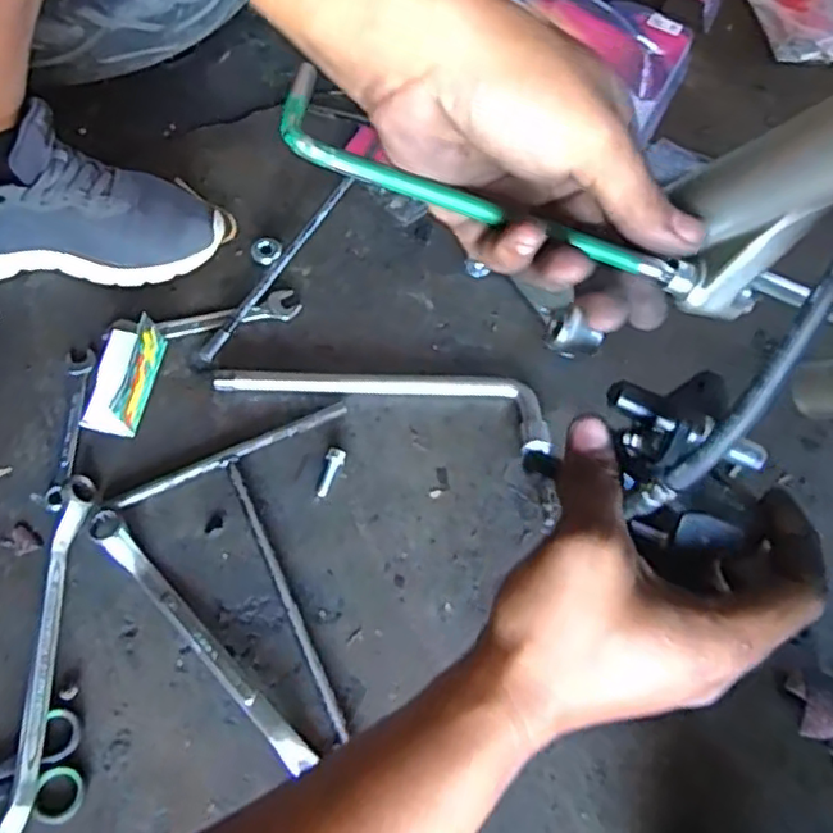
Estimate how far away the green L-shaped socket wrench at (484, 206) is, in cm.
29.9
